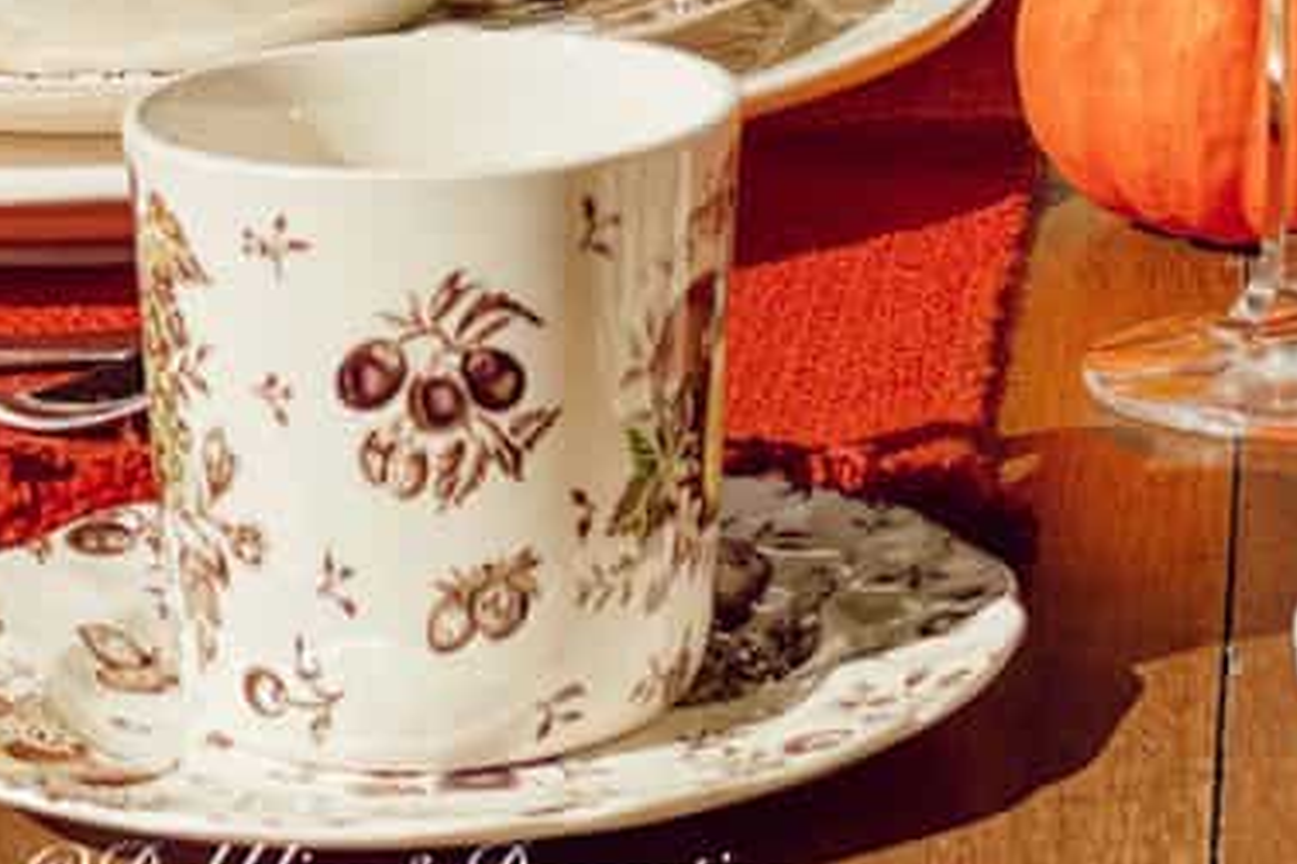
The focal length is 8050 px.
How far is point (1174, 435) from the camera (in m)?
1.15
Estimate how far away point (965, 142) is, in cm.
128.7
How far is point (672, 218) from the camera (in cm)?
100.5
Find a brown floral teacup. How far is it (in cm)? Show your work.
Pixel: (438, 390)
Opposite edges: (407, 769), (459, 29)
Apparent span = √((459 - 407)² + (769 - 29)²) = 742 px
Actual span ≈ 9.2 cm
Distance = focal length · actual span / apparent span = 8050 · 9.2 / 742 = 99.8 cm
